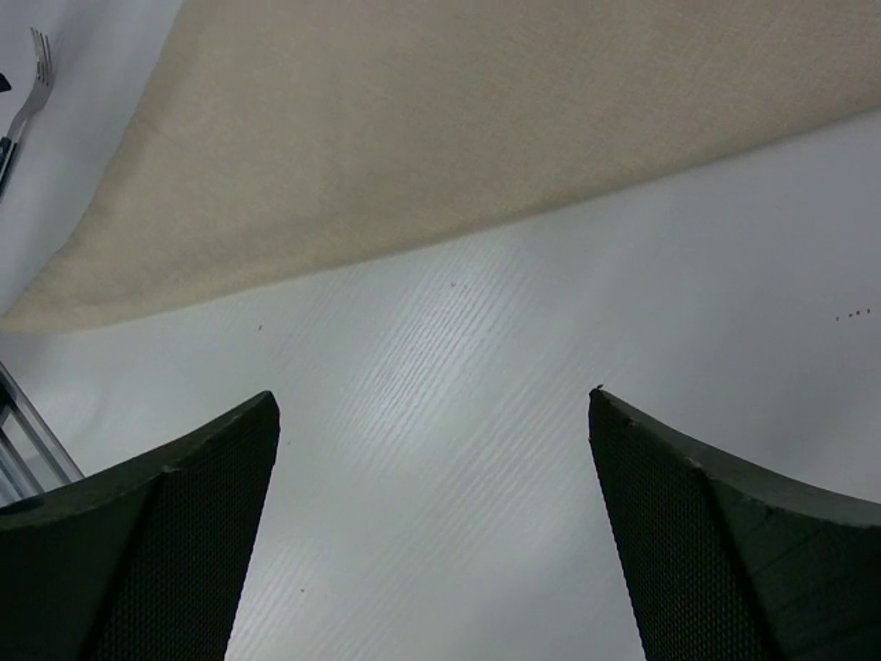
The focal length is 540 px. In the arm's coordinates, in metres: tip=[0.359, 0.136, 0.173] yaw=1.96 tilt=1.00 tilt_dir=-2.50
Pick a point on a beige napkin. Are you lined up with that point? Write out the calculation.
Beige napkin: pixel (307, 137)
Spot straight below the gripper: (540, 392)
Error right in the image ≈ -0.155 m
Error up in the image ≈ 0.174 m
Image right, in the arm's axes = (cos(yaw), sin(yaw)) = (cos(1.96), sin(1.96)) = (-0.379, 0.925)
Image up, in the arm's axes = (-sin(yaw), cos(yaw)) = (-0.925, -0.379)
Move = error right × image right + error up × image up = -0.155 × (-0.379, 0.925) + 0.174 × (-0.925, -0.379) = (-0.102, -0.209) m
Target = tip + move = (0.359, 0.136) + (-0.102, -0.209) = (0.257, -0.073) m
Length of the move = √((-0.102)² + (-0.209)²) = 0.233 m
Lined up (within 0.02 m)? 0.233 ≥ 0.02, so no
